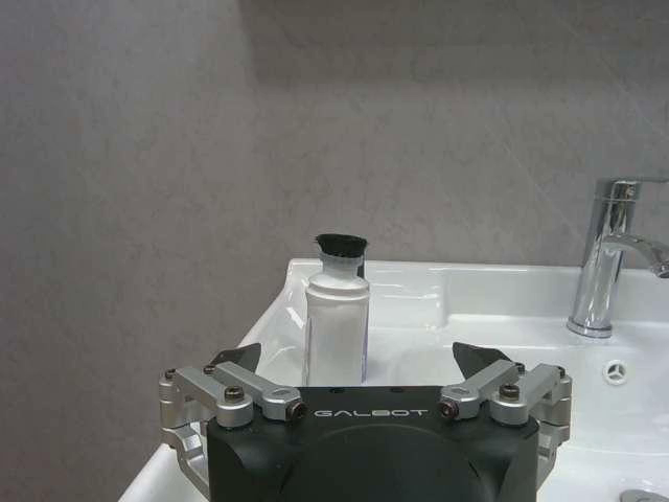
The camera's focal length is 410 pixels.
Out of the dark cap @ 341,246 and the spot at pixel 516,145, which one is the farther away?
spot at pixel 516,145
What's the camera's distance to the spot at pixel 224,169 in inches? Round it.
23
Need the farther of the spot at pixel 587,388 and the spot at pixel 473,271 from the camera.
spot at pixel 473,271
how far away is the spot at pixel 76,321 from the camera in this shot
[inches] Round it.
26
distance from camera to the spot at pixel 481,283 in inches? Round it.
23
